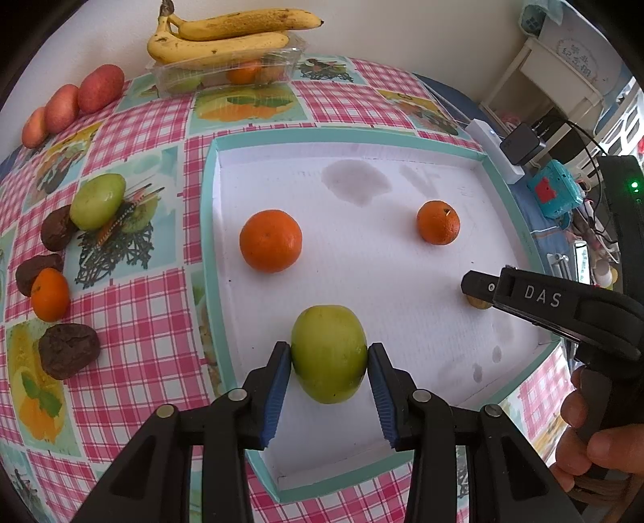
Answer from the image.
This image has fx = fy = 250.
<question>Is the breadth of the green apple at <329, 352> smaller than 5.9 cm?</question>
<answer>Yes</answer>
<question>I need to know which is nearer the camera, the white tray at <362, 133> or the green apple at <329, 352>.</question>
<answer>green apple</answer>
